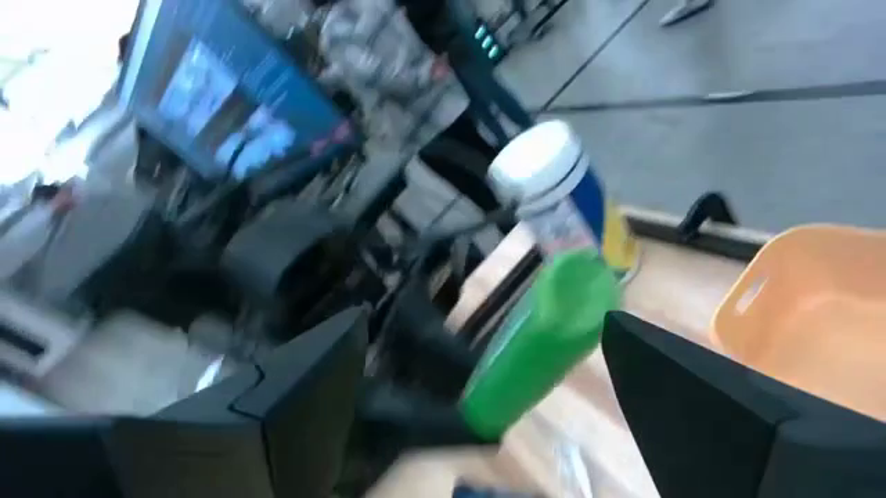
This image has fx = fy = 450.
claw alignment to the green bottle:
0.7 inches right / 0.5 inches down.
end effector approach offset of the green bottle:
0.6 inches.
